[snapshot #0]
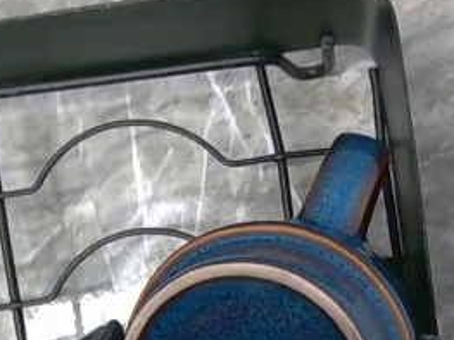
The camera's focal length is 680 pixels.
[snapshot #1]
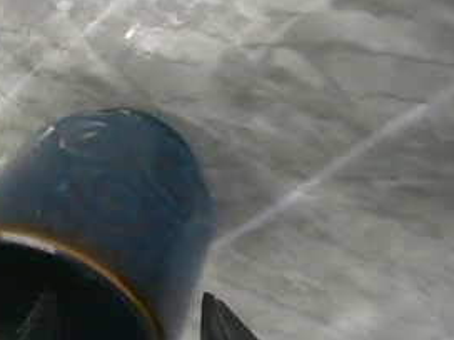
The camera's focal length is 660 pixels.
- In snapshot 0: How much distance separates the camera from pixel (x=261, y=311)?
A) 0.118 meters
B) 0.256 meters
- A) 0.118 meters
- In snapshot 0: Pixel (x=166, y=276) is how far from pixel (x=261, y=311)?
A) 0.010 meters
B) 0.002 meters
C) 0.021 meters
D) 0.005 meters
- C) 0.021 meters
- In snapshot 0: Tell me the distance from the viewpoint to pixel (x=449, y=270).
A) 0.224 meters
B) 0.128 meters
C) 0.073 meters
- A) 0.224 meters
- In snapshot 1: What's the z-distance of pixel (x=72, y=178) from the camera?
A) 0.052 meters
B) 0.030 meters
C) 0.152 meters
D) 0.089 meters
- C) 0.152 meters
